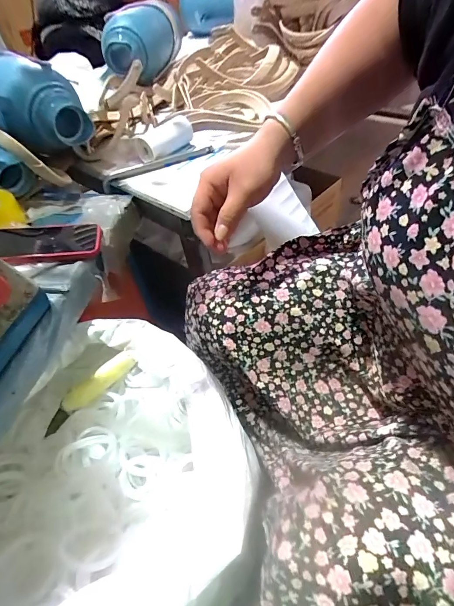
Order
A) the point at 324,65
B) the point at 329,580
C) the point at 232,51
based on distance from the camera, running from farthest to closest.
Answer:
the point at 232,51, the point at 324,65, the point at 329,580

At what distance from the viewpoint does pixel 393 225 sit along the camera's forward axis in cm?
22.8

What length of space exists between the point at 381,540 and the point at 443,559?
0.132 ft

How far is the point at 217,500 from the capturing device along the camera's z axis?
0.367 meters

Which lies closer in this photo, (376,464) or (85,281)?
(376,464)

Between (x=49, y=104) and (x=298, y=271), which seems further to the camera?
(x=49, y=104)

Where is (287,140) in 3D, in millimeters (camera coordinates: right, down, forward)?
(62, -168, 354)

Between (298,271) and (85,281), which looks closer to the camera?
(298,271)

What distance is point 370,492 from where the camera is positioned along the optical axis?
0.869ft

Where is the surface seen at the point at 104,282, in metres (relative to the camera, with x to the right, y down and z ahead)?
(-0.197, -0.033, 0.554)

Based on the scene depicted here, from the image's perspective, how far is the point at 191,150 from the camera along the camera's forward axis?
68.2 cm

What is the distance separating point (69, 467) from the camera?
44.8 cm

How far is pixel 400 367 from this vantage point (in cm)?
35.8

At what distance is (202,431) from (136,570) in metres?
0.150

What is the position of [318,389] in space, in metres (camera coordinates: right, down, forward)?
(0.119, 0.111, 0.445)

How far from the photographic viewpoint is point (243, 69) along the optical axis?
0.816 m

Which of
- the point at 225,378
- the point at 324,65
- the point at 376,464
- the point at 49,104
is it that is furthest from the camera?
the point at 49,104

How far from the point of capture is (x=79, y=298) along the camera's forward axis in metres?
0.516

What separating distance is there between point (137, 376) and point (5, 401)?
174 mm

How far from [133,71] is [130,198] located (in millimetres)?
313

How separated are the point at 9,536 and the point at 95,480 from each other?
0.113 m

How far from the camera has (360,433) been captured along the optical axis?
1.188 feet

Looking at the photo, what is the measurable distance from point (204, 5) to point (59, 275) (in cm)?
99.1
